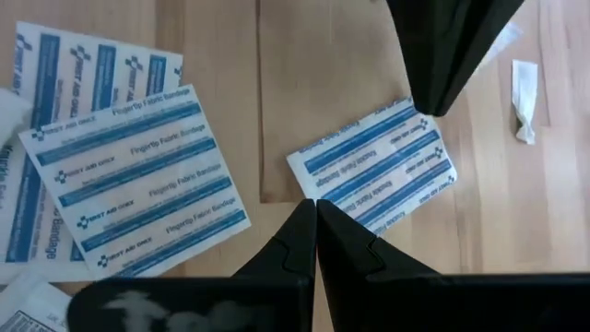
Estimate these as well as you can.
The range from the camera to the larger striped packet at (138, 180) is 0.11 meters.
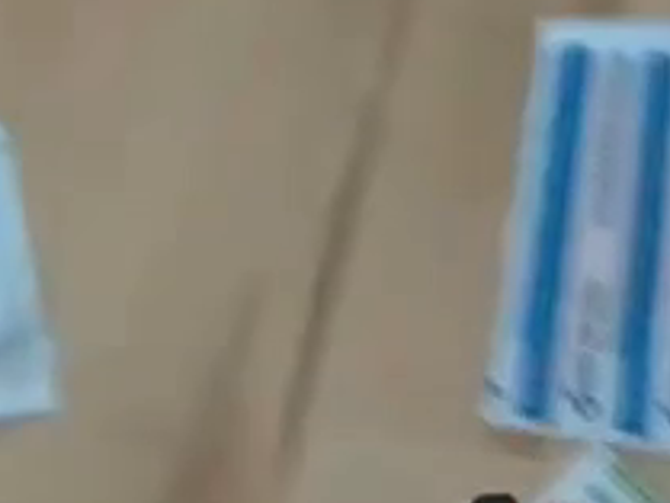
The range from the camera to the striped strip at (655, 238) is 0.20 meters.
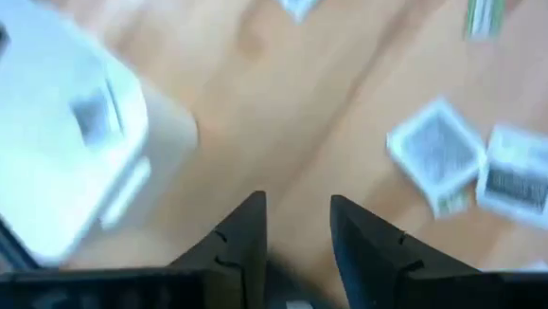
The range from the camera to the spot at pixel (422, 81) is 0.23 meters.
